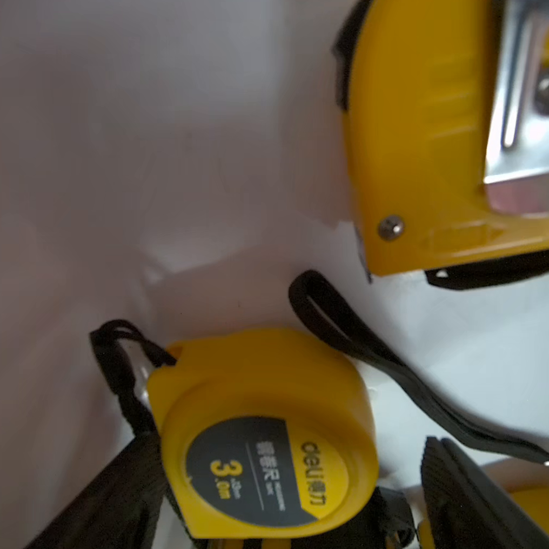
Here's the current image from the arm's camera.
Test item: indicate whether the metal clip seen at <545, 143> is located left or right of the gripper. right
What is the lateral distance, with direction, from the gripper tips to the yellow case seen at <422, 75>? 0.7 inches to the right
